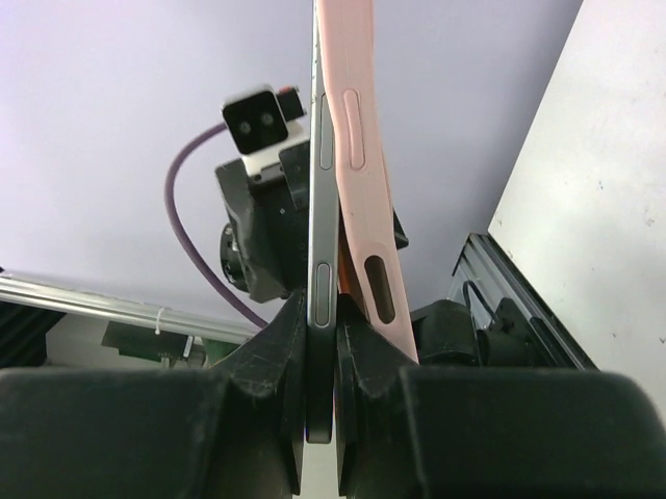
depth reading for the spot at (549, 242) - 50.0 cm
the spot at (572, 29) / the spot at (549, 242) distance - 29.4 cm
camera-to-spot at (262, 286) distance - 22.7 cm
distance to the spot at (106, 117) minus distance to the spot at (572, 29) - 9.7 cm
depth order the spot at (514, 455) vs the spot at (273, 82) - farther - The spot at (273, 82)
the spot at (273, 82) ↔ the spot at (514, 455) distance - 64.5 cm
